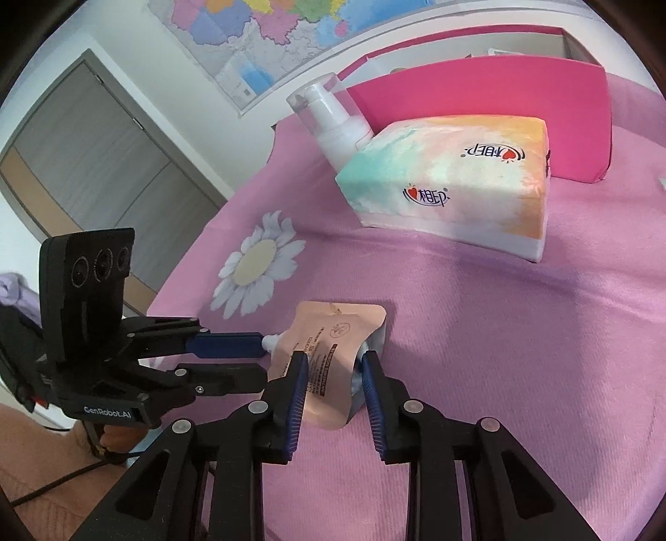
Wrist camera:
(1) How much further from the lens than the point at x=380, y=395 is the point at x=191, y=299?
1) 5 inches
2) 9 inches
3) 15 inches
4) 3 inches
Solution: 2
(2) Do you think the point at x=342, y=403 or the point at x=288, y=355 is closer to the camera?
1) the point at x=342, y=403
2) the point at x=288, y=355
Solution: 1
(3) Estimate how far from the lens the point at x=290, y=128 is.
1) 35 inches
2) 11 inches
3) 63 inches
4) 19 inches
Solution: 4
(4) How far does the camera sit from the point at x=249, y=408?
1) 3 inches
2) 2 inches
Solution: 1
